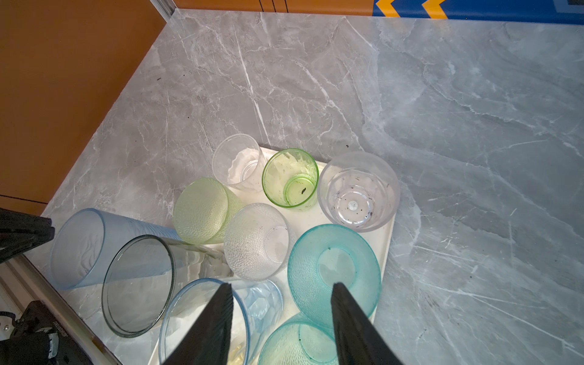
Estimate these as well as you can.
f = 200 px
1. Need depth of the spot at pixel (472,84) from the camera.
31.5cm
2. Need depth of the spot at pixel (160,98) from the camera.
50.1cm
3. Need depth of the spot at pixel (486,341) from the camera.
22.3cm
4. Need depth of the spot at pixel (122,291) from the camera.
20.9cm
